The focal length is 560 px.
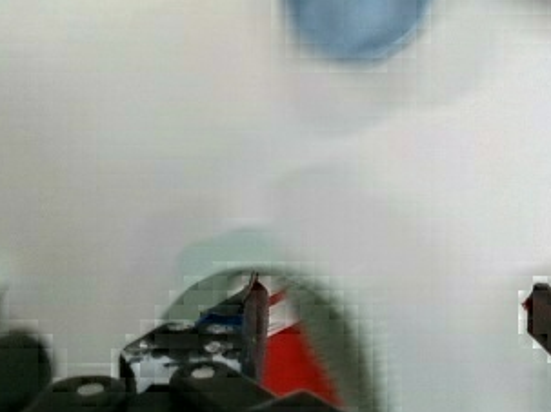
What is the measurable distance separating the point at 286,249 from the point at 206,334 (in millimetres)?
300

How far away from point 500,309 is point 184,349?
0.32 meters

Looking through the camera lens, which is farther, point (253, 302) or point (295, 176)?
point (295, 176)

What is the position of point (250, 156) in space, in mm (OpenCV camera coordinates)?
(-19, -37, 418)

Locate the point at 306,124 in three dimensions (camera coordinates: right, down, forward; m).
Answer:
(0.023, -0.061, 0.417)

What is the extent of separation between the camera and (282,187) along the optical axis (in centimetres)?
42.0

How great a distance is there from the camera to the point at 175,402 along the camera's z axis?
0.10 metres

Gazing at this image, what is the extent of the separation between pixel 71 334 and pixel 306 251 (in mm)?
181

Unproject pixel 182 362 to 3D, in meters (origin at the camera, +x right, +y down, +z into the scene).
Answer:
(-0.018, 0.031, 0.111)

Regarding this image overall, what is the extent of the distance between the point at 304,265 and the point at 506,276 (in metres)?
0.14

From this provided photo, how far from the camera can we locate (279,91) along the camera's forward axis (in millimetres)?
416

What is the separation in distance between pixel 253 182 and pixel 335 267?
88mm

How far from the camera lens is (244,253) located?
0.42 metres

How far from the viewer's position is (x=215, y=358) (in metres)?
0.11

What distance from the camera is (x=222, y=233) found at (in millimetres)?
419

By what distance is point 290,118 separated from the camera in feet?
1.37

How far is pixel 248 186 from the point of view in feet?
1.38

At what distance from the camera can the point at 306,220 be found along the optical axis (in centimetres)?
42.0

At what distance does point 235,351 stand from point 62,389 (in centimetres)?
3.3
